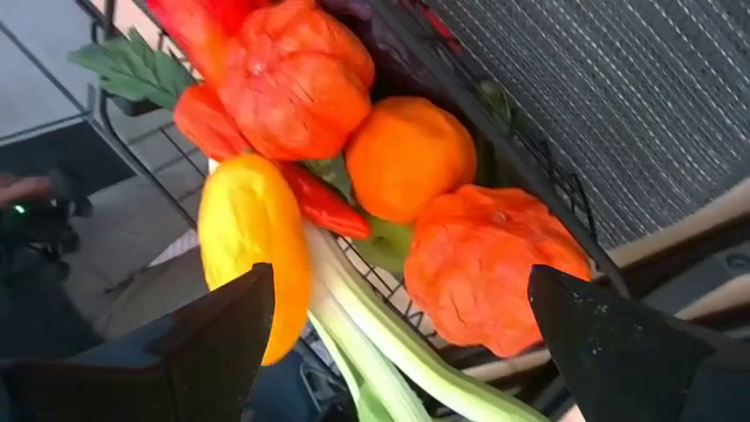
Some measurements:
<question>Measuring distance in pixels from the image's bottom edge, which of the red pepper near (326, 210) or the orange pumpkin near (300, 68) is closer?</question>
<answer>The red pepper</answer>
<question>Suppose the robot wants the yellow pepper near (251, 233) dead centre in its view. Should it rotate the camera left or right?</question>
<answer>Left</answer>
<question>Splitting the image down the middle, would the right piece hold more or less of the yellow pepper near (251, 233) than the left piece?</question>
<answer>Less</answer>
